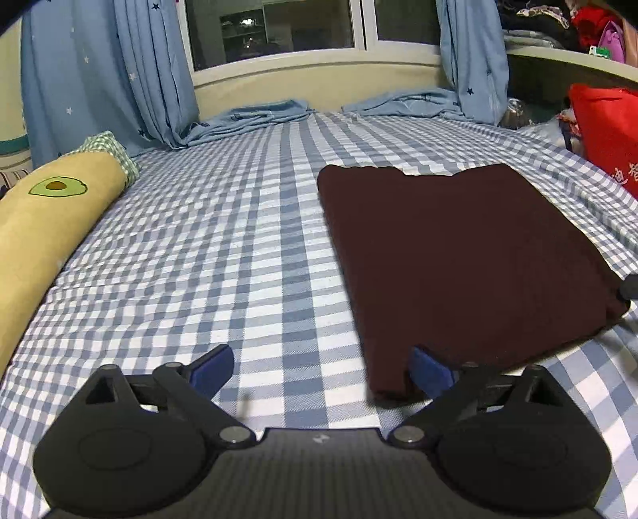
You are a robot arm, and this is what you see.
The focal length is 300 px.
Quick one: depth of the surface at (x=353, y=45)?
1.081 m.
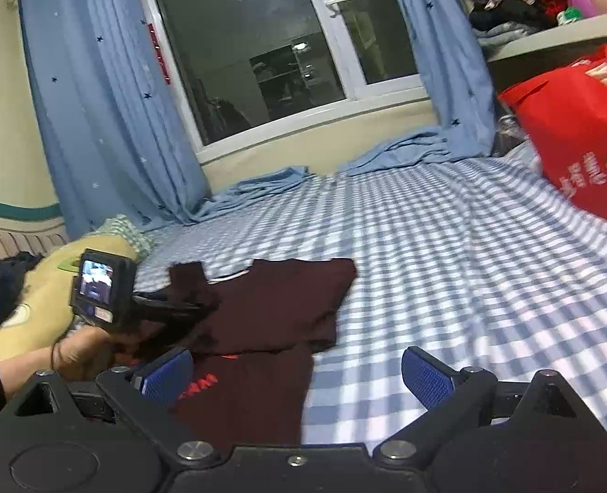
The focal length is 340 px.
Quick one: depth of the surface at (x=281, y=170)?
1.562 m.
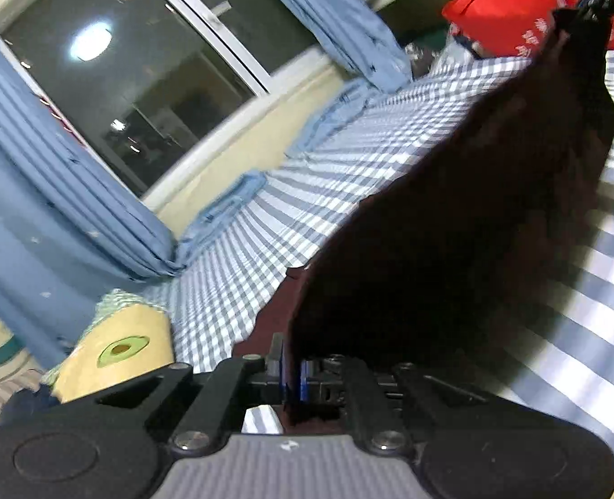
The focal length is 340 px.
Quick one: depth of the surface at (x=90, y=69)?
1.217 m.
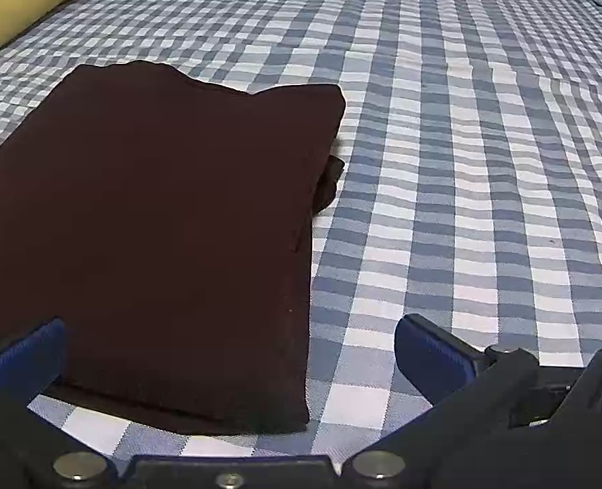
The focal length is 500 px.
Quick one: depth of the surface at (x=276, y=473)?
0.058 m.
